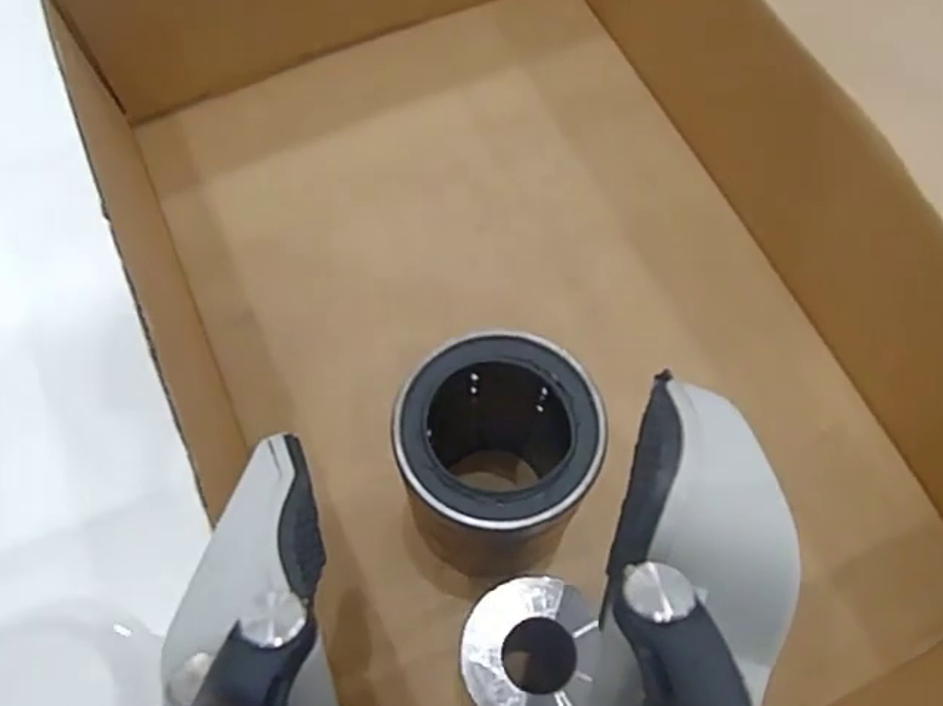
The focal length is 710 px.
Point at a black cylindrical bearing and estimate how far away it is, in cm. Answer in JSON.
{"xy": [498, 426], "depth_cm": 19.9}
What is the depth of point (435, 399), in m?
0.169
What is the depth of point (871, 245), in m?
0.215
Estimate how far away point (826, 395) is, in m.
0.241
